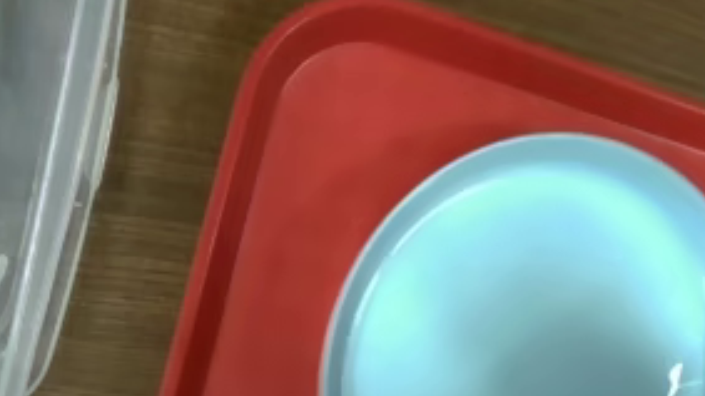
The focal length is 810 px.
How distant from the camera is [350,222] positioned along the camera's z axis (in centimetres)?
29.2

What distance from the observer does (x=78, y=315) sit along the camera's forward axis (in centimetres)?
26.9

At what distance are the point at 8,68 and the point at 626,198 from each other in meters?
0.227

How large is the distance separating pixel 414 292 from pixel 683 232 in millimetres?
110

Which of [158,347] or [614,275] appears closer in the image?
[158,347]

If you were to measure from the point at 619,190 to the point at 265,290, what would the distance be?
0.143 m

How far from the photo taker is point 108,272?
273mm

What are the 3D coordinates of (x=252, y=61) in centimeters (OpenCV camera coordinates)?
(-3.3, -4.6, 27.4)

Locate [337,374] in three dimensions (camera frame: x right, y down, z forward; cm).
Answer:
(-0.5, 6.2, 28.2)

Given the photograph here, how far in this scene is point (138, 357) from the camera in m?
0.273

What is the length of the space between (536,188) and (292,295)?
0.333ft

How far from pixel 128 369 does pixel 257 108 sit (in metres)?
0.098

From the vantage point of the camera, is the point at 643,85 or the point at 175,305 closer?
the point at 175,305

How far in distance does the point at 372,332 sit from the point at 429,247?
37 mm

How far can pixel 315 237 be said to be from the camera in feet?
0.945

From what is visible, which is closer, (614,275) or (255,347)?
(255,347)

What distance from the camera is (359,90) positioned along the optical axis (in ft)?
0.971

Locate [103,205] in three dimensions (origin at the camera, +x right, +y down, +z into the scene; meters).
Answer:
(-0.083, 0.003, 0.274)

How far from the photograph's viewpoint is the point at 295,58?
28.6 cm

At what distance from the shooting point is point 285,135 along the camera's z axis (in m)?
0.288

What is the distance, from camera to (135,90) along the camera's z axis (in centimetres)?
28.0
